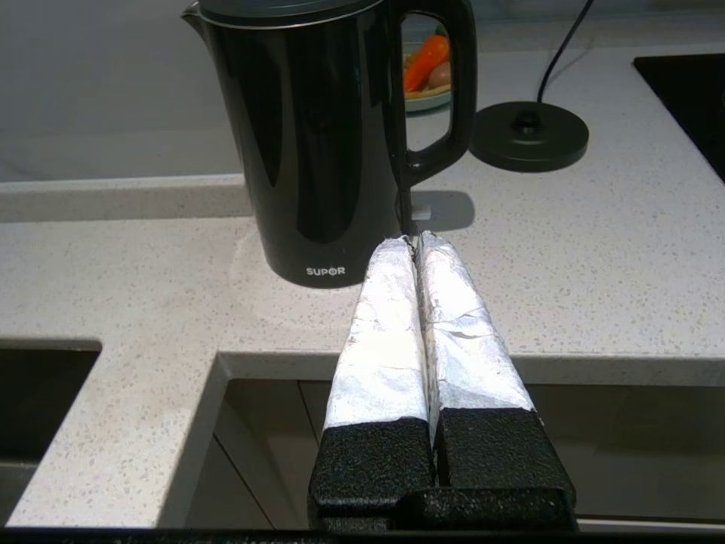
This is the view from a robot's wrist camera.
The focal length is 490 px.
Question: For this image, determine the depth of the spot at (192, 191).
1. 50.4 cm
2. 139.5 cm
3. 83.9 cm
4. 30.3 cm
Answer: 1. 50.4 cm

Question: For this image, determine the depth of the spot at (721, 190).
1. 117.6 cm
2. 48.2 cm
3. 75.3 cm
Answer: 2. 48.2 cm

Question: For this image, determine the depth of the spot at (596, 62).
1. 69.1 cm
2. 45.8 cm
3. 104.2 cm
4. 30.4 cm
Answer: 1. 69.1 cm

